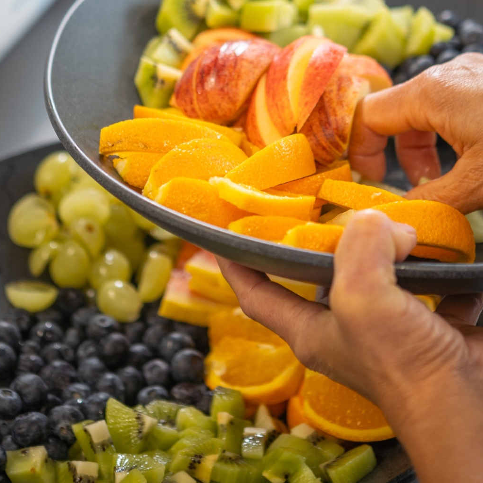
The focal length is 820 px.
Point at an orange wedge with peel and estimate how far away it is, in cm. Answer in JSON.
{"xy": [263, 200], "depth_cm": 40.2}
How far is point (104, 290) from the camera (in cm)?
58.3
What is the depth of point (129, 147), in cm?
45.0
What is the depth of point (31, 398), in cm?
50.7
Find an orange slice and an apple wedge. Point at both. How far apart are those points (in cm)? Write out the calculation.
Orange slice: at (181, 117), depth ≈ 48.7 cm
Apple wedge: at (300, 80), depth ≈ 48.2 cm
Gap in the image plane ≈ 7.3 cm
Depth gap = 48.7 − 48.2 = 0.5 cm
Total distance = √(gap in the image plane² + depth gap²) = √(7.3² + 0.5²) = 7.3 cm
